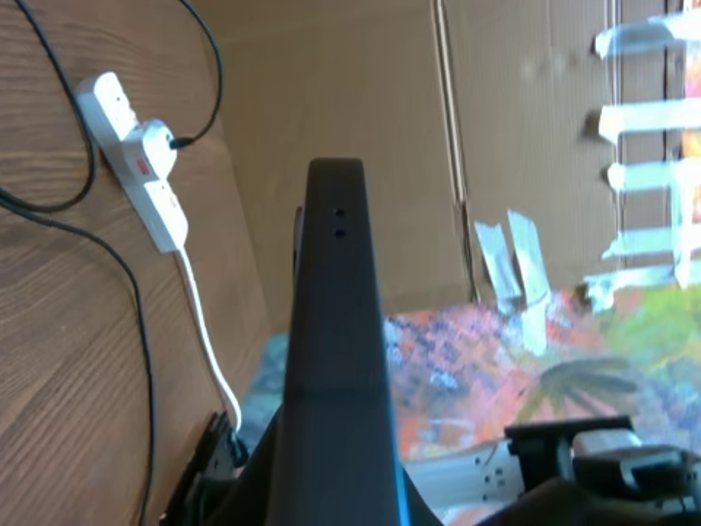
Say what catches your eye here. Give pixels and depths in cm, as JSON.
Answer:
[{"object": "phone", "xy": [335, 306], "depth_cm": 8.7}, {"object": "socket", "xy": [135, 158], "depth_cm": 46.3}]

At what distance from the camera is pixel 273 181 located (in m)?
0.950

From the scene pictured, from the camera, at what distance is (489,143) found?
3.058ft

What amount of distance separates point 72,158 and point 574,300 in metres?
0.972

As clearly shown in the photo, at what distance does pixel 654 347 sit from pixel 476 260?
45.8cm

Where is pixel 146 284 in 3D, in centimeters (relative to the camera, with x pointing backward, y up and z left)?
(-51.6, -2.3, 22.6)

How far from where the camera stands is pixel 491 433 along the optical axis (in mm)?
1136

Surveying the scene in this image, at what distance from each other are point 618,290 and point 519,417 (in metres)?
0.363

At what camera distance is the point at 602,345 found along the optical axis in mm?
1067

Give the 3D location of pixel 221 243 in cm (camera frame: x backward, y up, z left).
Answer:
(-79.6, 3.3, 21.9)

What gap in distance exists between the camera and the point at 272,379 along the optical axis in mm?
1016

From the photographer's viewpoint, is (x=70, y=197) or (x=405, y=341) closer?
(x=70, y=197)

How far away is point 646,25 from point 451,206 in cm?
46.7

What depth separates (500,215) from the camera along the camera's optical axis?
0.974 metres

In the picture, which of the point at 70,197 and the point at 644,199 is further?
the point at 644,199

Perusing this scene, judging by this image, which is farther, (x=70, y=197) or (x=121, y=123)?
(x=121, y=123)

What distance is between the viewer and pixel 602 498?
8.92 inches

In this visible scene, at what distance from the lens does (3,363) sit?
307 millimetres
